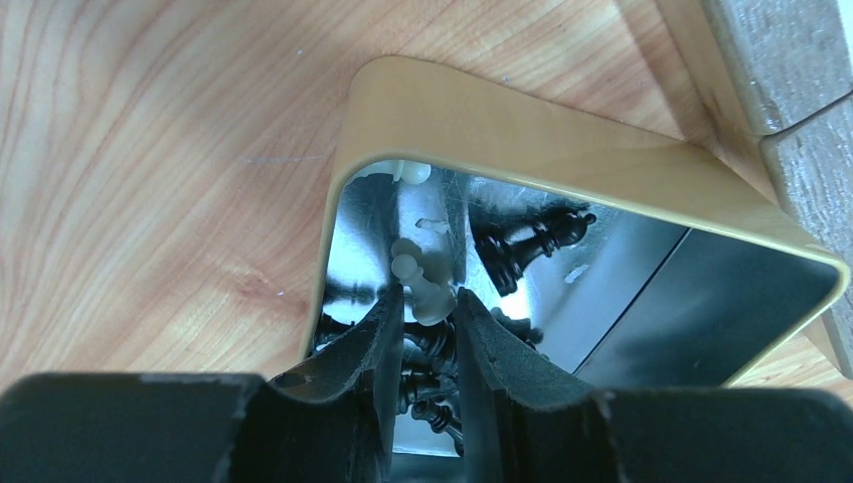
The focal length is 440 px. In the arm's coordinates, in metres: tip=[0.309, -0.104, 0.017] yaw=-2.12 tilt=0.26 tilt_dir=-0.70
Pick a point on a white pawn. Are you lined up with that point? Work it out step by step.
White pawn: at (434, 304)
Spot straight below the gripper: (430, 297)
Error right in the picture: about 0.001 m
Error up in the picture: about 0.000 m
Picture right, in the arm's axes = (cos(yaw), sin(yaw)) = (cos(-2.12), sin(-2.12)) = (-0.522, -0.853)
Picture up, in the arm's axes = (-sin(yaw), cos(yaw)) = (0.853, -0.522)
Move = error right * picture right + error up * picture up = 0.001 * (-0.522, -0.853) + 0.000 * (0.853, -0.522) = (-0.001, -0.001) m
Target = tip + move = (0.309, -0.104) + (-0.001, -0.001) = (0.308, -0.105) m
Length of the move = sqrt((-0.001)^2 + (-0.001)^2) = 0.001 m
Lined up (within 0.02 m)? 0.001 < 0.02, so yes
